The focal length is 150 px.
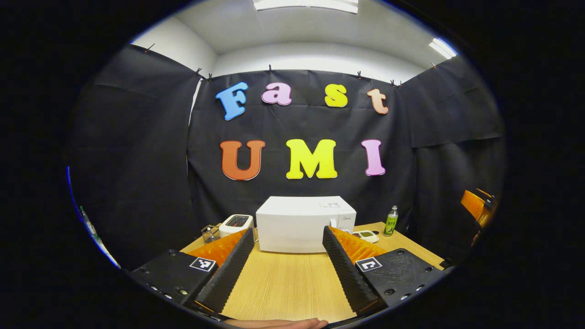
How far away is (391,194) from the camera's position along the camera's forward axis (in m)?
0.959

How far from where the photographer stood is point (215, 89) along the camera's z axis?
3.154 feet

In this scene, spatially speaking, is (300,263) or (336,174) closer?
(300,263)

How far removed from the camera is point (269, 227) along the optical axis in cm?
54.6

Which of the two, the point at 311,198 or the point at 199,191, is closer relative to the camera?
the point at 311,198

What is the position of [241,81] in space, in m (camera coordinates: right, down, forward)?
(-0.409, -0.810, 0.977)

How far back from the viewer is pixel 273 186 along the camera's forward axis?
38.88 inches

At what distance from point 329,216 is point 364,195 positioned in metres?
0.594

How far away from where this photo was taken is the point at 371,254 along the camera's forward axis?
0.076 metres

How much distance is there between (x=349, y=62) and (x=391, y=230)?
5.397 feet

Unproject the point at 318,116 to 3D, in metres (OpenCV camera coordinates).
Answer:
(0.205, -0.426, 1.009)

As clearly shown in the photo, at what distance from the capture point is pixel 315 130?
3.318ft

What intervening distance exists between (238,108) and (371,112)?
3.437 feet

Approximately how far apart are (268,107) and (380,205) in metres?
1.220

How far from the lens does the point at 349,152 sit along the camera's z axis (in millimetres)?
995

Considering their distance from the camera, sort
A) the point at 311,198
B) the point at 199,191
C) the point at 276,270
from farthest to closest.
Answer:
the point at 199,191, the point at 311,198, the point at 276,270

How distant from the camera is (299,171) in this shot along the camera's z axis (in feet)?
3.290

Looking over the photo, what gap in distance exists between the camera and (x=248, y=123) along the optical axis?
99.0 centimetres

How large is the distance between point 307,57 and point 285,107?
0.693 m

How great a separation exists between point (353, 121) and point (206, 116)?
1140 millimetres

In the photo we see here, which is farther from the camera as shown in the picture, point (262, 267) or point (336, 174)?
point (336, 174)

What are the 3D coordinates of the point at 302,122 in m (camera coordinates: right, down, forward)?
(0.084, -0.368, 1.009)

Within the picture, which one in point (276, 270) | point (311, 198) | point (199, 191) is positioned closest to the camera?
point (276, 270)
